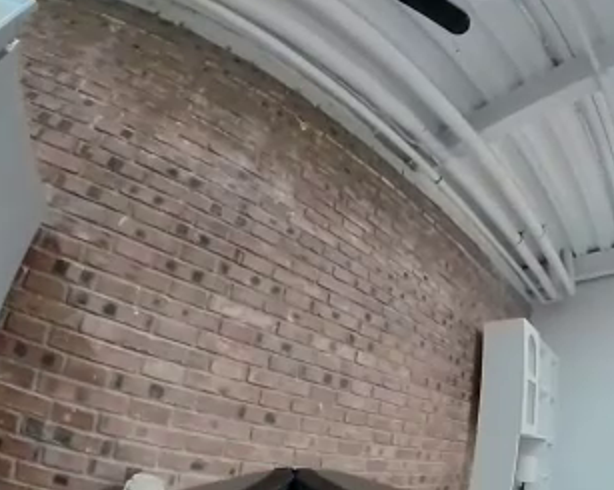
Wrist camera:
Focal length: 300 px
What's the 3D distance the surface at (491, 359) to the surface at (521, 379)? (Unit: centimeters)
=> That's roughly 21.0 centimeters.
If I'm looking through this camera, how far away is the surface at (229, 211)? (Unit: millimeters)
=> Depth: 960 millimeters.
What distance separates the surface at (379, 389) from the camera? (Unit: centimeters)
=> Estimated at 107.0 centimeters.
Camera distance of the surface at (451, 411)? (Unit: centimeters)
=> I'd say 130.8 centimeters.
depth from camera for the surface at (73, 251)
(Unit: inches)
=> 25.8 inches from the camera.
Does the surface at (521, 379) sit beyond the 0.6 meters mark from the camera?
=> Yep.
